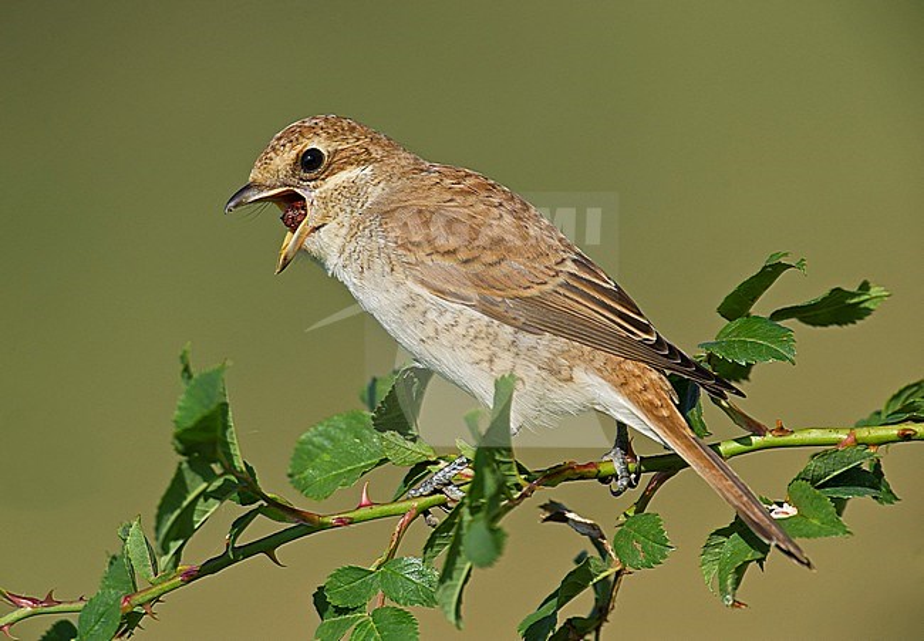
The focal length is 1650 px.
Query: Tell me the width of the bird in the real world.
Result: ~4.5 cm
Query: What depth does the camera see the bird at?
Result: ~39.4 cm
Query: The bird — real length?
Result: ~16.3 cm
